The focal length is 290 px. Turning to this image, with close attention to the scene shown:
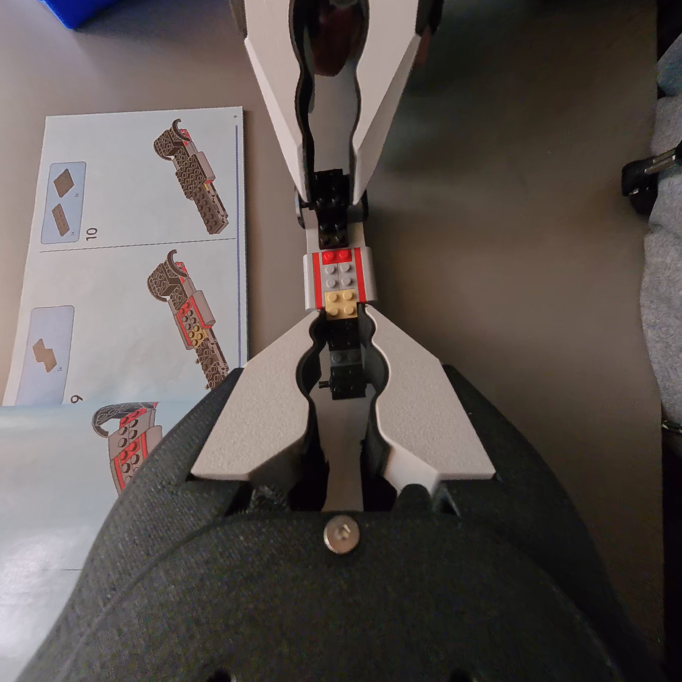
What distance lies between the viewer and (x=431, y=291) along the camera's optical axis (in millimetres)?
170

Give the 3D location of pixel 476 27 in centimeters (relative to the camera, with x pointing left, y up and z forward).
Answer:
(-9.9, 22.9, 20.9)

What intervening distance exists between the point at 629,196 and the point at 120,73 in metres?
0.347

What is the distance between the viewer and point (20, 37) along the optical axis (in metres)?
0.199

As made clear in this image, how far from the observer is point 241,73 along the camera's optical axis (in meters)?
0.197

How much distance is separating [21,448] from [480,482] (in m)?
0.166

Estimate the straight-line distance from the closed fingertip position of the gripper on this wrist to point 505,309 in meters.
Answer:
0.098

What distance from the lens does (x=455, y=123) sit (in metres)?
0.193

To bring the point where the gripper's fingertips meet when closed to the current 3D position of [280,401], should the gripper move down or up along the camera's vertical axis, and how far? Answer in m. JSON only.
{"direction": "down", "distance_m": 0.033}

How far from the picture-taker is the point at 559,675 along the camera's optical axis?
0.037 meters

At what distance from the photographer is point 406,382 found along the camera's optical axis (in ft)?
0.288

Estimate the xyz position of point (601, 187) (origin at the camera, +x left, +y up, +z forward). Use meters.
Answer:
(-0.168, 0.099, 0.185)

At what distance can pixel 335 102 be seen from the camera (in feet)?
0.638

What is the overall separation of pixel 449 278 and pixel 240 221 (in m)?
0.131

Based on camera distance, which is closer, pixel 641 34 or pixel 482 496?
pixel 482 496

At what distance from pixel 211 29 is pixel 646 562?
1.373 feet

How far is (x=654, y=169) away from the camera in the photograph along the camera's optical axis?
0.153m

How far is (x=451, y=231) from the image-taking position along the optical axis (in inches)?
6.99

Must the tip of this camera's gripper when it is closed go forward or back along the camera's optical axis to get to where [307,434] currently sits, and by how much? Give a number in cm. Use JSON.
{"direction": "back", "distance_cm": 8.0}

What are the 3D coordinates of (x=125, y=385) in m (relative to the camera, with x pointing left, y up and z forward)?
(0.116, -0.024, 0.154)

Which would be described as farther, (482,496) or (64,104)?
(64,104)

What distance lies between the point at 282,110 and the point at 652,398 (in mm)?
242

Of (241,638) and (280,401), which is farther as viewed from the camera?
(280,401)

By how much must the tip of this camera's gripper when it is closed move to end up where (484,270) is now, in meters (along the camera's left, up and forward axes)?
(-0.086, 0.027, 0.021)

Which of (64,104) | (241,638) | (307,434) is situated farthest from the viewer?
(64,104)

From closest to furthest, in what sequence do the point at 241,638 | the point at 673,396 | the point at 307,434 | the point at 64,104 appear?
the point at 241,638
the point at 307,434
the point at 673,396
the point at 64,104

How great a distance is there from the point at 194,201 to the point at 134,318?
0.261 feet
